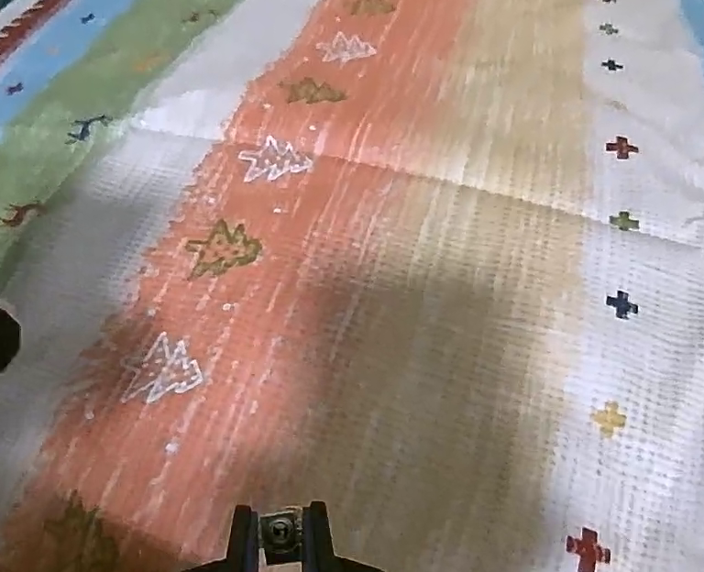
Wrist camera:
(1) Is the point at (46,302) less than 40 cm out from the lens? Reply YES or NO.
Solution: YES.
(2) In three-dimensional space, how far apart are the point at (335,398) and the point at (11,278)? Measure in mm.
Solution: 193 mm.
